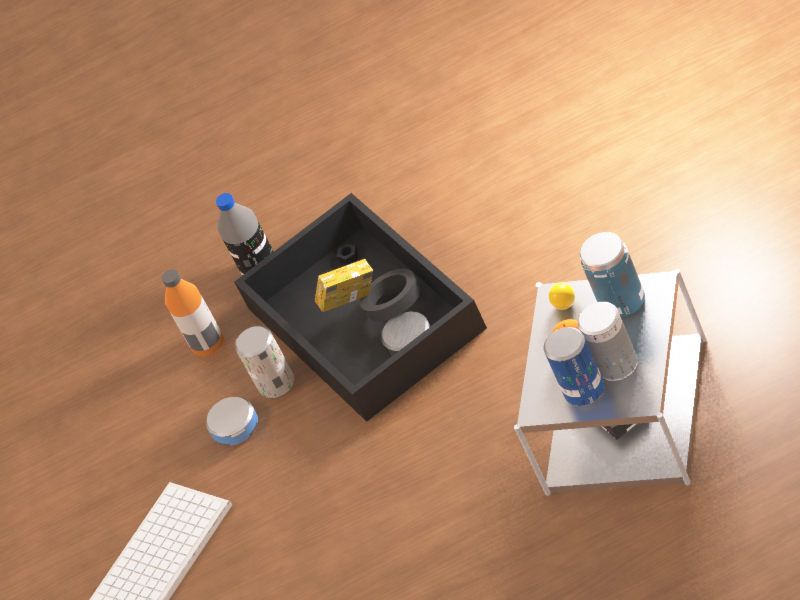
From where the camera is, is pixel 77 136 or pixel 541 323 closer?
pixel 541 323

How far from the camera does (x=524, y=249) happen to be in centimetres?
560.0

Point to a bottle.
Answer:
(191, 315)

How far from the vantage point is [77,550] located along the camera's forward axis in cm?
547.9

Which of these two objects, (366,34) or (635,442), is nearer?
(635,442)

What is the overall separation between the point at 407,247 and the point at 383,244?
124mm

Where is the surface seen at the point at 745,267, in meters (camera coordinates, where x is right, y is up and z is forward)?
(0.571, 0.054, 5.415)

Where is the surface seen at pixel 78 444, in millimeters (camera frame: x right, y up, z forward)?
(-553, -248, 5636)

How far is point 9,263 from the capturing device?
5986mm

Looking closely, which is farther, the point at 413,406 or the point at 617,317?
the point at 413,406

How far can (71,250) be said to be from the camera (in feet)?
19.540

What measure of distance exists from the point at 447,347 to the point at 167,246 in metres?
0.664

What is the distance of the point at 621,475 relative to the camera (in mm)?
5193

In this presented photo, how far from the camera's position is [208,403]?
5.601 m

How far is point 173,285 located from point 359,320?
1.064 ft

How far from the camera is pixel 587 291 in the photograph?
525.0 centimetres

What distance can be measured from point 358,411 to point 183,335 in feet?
1.252

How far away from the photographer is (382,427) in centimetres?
544.1
